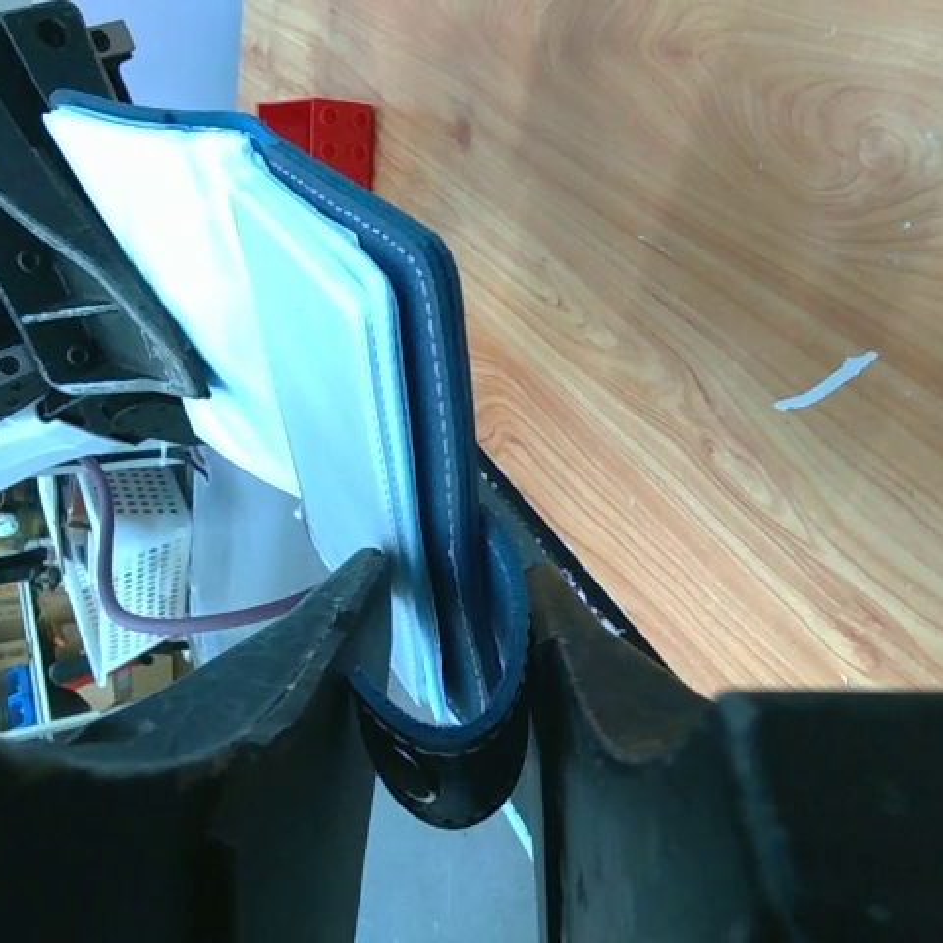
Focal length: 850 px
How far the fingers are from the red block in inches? 13.3
